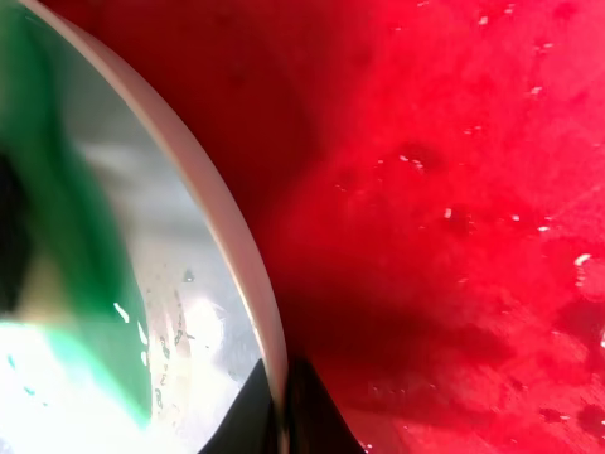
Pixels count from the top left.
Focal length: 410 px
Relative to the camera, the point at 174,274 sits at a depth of 9.2 cm.
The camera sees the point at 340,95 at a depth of 7.2 cm.
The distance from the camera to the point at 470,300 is 7.4 cm.
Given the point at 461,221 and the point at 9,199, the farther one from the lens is the point at 9,199.
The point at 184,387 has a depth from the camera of 10.3 cm.
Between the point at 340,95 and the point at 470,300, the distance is 4.3 cm.
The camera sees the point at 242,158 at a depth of 8.4 cm.
